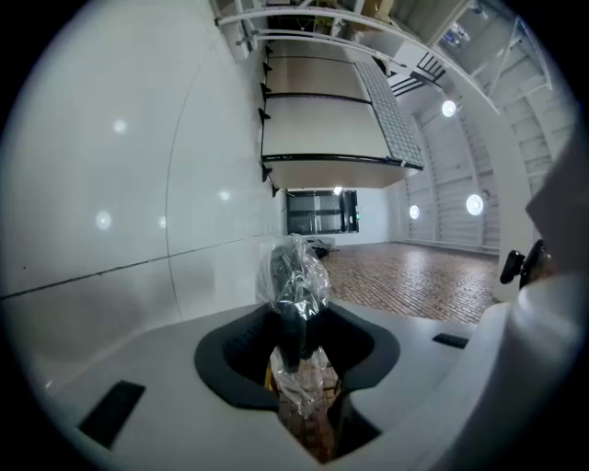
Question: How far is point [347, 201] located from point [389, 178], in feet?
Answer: 14.9 feet

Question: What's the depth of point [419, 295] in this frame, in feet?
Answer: 4.1 feet

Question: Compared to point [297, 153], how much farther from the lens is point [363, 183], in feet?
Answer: 2.3 feet

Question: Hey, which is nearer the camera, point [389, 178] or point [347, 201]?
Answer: point [389, 178]

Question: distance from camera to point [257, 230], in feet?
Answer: 3.5 feet

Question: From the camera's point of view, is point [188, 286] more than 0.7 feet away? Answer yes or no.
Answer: yes

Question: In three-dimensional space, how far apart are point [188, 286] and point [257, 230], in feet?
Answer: 2.6 feet

